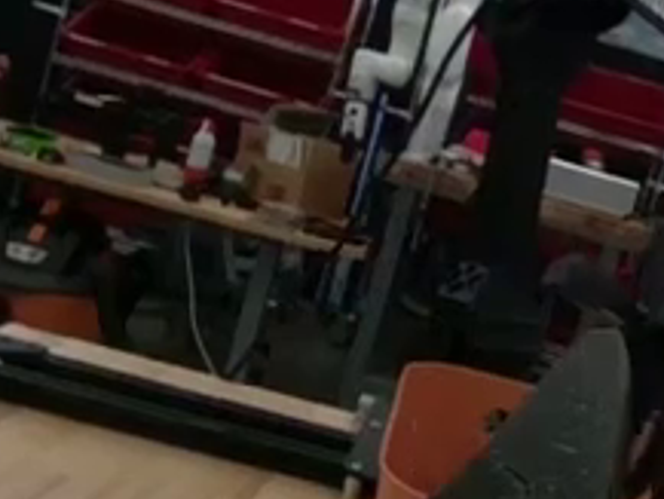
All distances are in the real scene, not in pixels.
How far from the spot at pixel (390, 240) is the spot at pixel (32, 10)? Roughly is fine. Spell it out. one hundred sixty-four centimetres
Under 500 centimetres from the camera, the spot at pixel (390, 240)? yes
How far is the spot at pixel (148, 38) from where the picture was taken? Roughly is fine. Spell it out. three hundred fifty-nine centimetres
